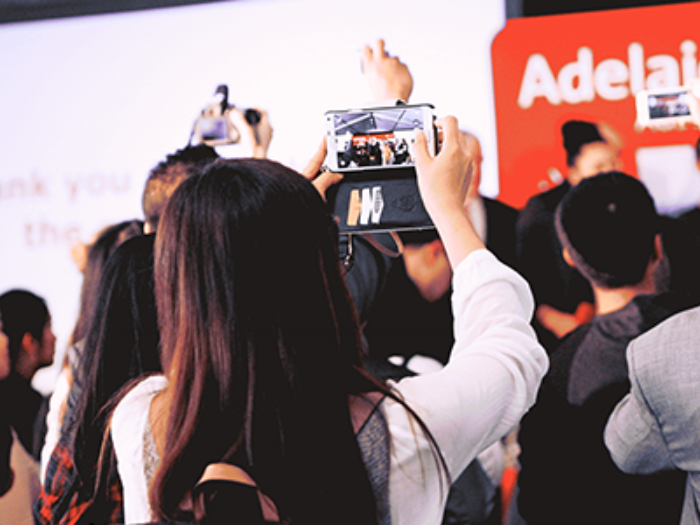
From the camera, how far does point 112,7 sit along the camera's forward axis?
3.17m

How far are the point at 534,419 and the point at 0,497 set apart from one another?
1.66 metres

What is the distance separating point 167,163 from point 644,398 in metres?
1.31

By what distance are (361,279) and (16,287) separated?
62.8 inches

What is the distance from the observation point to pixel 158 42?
313 centimetres

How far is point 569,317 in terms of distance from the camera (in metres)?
2.71

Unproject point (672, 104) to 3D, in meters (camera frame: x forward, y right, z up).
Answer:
(2.53, 0.98, 0.48)

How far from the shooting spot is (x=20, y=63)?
322 cm

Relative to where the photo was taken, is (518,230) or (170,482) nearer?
(170,482)

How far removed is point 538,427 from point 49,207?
6.53 ft

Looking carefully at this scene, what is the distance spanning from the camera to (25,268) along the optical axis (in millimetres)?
3174

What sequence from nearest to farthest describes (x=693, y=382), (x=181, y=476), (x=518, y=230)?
(x=181, y=476)
(x=693, y=382)
(x=518, y=230)

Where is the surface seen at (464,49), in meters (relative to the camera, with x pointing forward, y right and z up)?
(2.90, 0.40, 0.74)

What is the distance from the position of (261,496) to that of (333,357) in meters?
0.17

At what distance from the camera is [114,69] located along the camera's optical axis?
3156 mm

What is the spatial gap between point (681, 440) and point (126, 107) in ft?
7.86

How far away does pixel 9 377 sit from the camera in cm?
310

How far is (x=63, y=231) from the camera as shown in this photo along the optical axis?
10.4 ft

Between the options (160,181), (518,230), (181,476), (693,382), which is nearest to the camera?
(181,476)

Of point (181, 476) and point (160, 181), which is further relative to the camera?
point (160, 181)

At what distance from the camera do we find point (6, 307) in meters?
3.14

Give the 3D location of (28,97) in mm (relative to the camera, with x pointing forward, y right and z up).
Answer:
(3209, -1214, 626)

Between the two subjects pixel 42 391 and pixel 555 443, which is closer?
pixel 555 443
